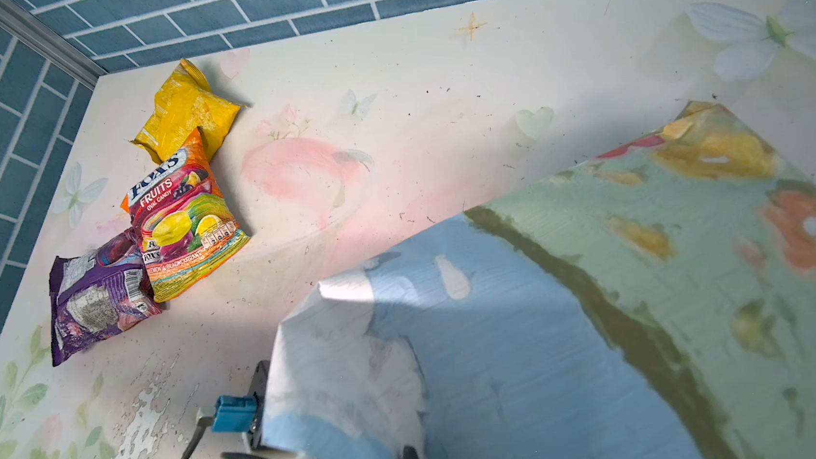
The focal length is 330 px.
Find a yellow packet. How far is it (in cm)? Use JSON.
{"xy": [187, 108], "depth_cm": 39.7}
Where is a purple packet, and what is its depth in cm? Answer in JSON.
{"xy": [100, 283], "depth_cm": 36.0}
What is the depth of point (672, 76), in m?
0.284
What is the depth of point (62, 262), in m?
0.412
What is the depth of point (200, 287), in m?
0.384
